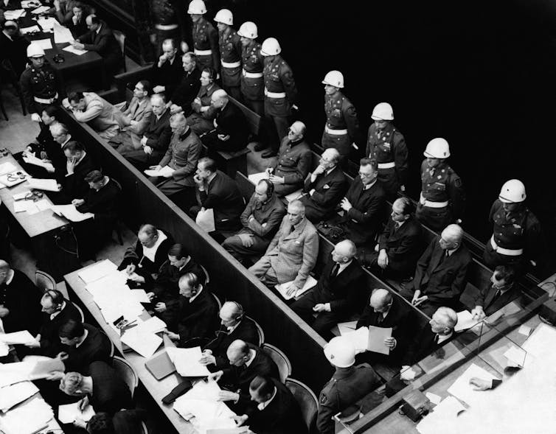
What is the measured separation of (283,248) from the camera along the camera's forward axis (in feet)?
20.1

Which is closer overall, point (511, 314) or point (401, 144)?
point (511, 314)

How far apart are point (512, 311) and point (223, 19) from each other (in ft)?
19.1

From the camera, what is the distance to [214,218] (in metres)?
6.83

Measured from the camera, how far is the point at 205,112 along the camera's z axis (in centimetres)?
823

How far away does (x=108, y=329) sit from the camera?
5531mm

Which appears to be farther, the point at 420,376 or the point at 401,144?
the point at 401,144

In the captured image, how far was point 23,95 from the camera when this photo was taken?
30.3 ft

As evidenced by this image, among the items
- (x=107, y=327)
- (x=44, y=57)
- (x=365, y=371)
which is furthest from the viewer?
(x=44, y=57)

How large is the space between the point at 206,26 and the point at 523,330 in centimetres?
638

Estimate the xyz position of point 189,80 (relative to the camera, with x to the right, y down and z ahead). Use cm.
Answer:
(-121, -188, 879)

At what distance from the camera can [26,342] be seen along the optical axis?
5.46 meters

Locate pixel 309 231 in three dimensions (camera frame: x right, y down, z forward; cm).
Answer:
(29, 14, 601)

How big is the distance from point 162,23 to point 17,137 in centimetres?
279

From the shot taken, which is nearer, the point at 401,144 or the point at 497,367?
the point at 497,367

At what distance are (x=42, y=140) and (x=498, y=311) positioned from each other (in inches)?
232

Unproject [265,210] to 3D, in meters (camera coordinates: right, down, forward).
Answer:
(-0.13, -0.07, 6.49)

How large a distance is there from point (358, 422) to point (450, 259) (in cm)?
233

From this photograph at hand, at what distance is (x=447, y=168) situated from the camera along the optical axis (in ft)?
20.1

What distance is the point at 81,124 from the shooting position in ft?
26.4

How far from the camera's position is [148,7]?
10.0 metres

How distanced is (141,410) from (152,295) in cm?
144

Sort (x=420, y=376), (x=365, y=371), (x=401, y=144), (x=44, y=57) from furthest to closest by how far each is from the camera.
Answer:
(x=44, y=57) > (x=401, y=144) > (x=365, y=371) > (x=420, y=376)
